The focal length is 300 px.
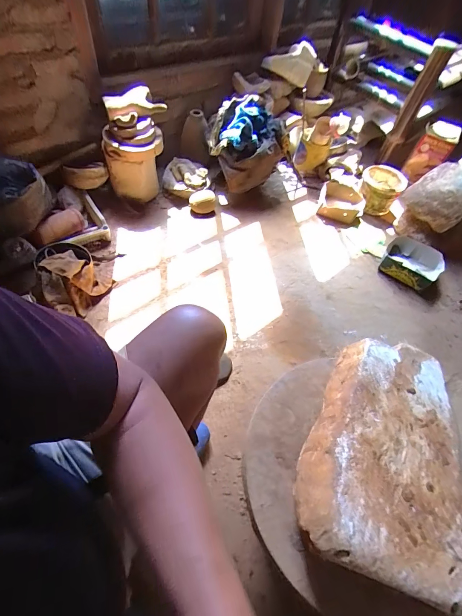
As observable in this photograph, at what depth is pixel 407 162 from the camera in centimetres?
146.1

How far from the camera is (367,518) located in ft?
1.21

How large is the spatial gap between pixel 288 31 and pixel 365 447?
1.59 m

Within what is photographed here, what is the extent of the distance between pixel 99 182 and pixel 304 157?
0.87 metres

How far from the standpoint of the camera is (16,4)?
74.3cm

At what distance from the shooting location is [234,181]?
122.0 centimetres

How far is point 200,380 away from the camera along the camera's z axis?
432mm

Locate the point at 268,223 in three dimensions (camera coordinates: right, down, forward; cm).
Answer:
(15.5, -34.5, 124.7)

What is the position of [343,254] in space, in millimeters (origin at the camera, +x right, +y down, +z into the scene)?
(435, -207, 1179)

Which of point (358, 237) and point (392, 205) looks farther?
point (392, 205)

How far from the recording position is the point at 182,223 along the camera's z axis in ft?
3.89

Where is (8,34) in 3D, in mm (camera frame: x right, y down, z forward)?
(-543, -667, 742)

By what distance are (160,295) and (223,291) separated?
8.28 inches

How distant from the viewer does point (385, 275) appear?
114.1 cm

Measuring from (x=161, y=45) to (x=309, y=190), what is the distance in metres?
0.78

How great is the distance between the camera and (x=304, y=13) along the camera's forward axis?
1401 millimetres

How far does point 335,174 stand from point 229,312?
891mm

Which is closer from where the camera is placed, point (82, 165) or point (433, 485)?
point (433, 485)

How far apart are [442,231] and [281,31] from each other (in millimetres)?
1053

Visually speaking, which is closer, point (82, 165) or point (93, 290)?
point (93, 290)

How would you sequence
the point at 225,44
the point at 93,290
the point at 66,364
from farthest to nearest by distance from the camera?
the point at 225,44 > the point at 93,290 > the point at 66,364

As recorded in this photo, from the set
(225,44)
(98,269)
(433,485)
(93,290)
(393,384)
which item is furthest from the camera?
(225,44)

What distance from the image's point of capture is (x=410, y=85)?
133.4cm
